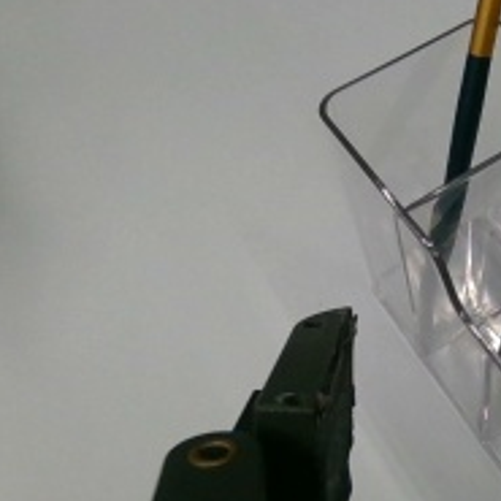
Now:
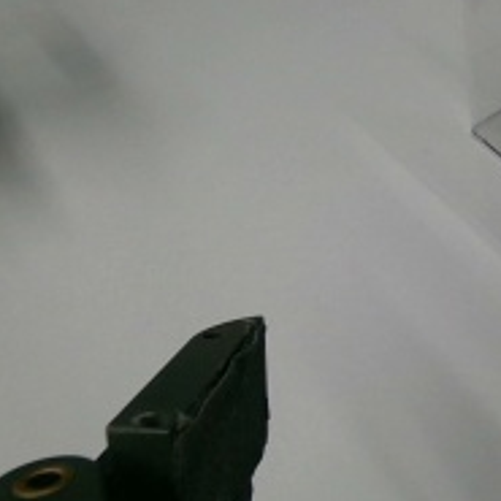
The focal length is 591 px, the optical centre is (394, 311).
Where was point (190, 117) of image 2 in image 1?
[74, 225]
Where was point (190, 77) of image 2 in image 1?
[80, 167]
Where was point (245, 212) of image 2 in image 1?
[118, 368]
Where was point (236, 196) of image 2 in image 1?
[111, 344]
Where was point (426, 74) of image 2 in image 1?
[334, 196]
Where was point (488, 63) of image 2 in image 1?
[377, 251]
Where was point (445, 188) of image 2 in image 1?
hidden
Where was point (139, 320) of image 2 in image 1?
out of view
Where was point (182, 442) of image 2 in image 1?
on the gripper
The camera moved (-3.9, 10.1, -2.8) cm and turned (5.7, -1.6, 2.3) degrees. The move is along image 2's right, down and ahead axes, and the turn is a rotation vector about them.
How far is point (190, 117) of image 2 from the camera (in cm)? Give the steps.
In image 1: (74, 225)
Lens distortion: small
Without the rotation = (74, 225) rotated by (-5.7, 1.6, -2.3) degrees = (96, 297)
Parallax in y = 297 - 117 = 180 px
Pixels from centre = 297 - 311 = -14 px
Depth = (focal length * move down - pixels from centre * move ahead) / parallax = (591 * 10.1 - (-14) * (-2.8)) / 180 = (5969.1 - 39.2) / 180 = 5929.9 / 180 = 32.9 cm
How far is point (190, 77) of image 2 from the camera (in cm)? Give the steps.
In image 1: (80, 167)
Lens distortion: small
Without the rotation = (80, 167) rotated by (-5.7, 1.6, -2.3) degrees = (102, 241)
Parallax in y = 241 - 77 = 164 px
Pixels from centre = 241 - 311 = -70 px
Depth = (focal length * move down - pixels from centre * move ahead) / parallax = (591 * 10.1 - (-70) * (-2.8)) / 164 = (5969.1 - 196) / 164 = 5773.1 / 164 = 35.2 cm
